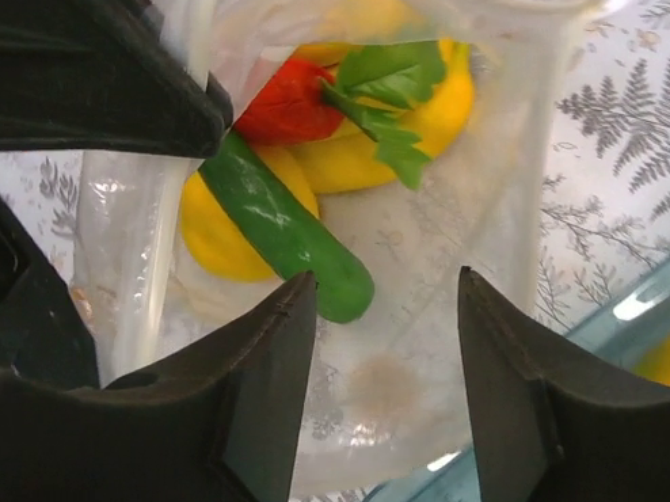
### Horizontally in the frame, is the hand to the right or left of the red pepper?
right

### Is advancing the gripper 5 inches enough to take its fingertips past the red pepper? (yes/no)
Yes.

